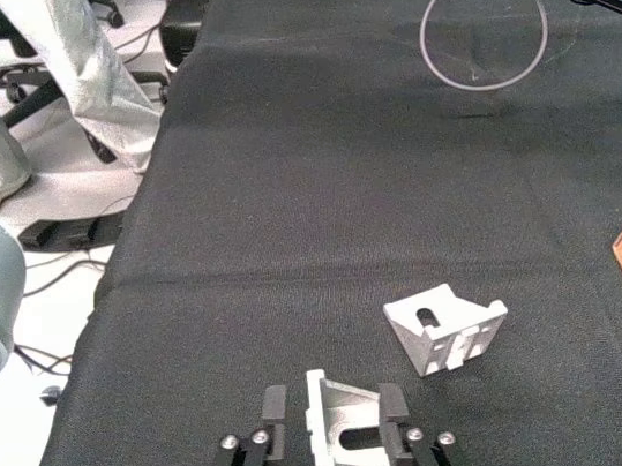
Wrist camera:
Question: Distance of the spot at pixel <523, 96> from camera < 0.67 metres? Answer in JSON.
Answer: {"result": true}

Question: Distance of the spot at pixel <289, 245> from camera < 0.43 metres? Answer in JSON.
Answer: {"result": true}

Question: Distance of the spot at pixel <413, 457> from camera < 0.07 metres? Answer in JSON.
Answer: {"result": false}

